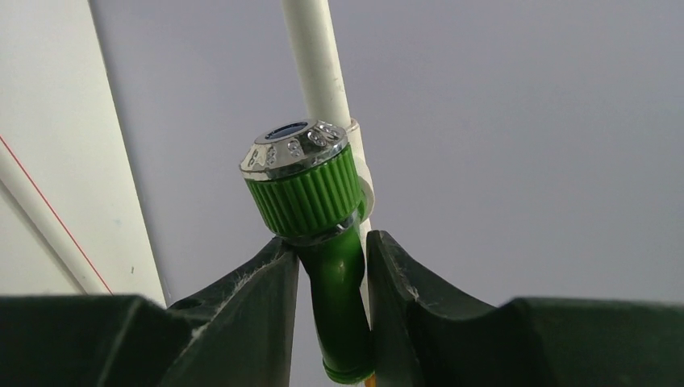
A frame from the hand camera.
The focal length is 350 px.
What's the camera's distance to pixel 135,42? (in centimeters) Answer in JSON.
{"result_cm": 65.1}
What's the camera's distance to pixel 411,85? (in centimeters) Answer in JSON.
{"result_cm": 63.7}
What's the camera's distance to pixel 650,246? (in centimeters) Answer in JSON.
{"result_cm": 64.3}
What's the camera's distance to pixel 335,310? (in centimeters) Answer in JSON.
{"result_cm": 12.0}
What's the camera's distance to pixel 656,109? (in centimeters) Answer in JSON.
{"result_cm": 63.0}
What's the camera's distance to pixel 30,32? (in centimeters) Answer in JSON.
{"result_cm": 48.1}
